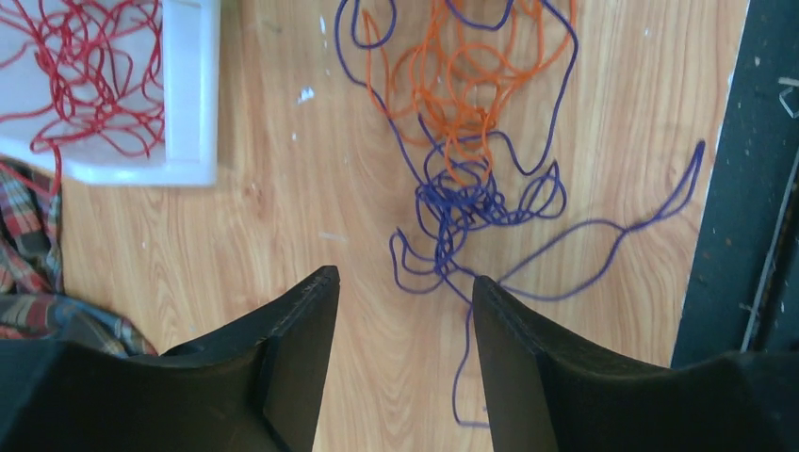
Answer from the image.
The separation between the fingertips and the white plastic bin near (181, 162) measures 18.3 cm.
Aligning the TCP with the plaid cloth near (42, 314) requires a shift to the left.
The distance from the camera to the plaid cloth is 37.5 cm.
